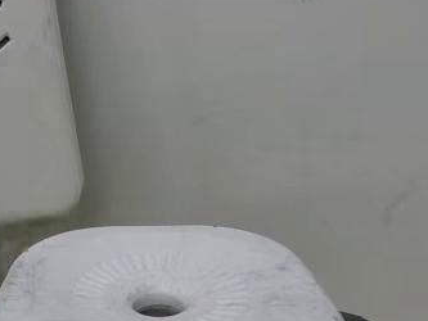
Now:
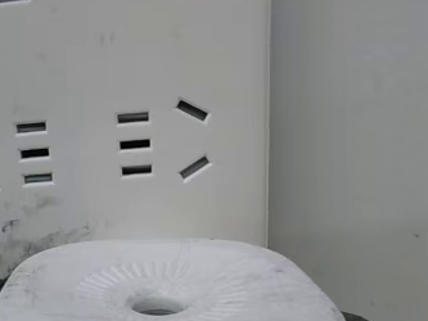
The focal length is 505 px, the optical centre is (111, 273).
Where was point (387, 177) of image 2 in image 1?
out of view
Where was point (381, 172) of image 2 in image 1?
out of view
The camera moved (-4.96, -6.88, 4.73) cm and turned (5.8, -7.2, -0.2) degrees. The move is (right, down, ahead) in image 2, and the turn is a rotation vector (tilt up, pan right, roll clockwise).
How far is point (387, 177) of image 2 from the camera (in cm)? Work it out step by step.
Same point in image 1: out of view, so can't triangulate
Depth by eye ≈ 14.0 cm
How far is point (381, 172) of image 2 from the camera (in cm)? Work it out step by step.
Same point in image 1: out of view, so can't triangulate
Depth by eye ≈ 14.0 cm
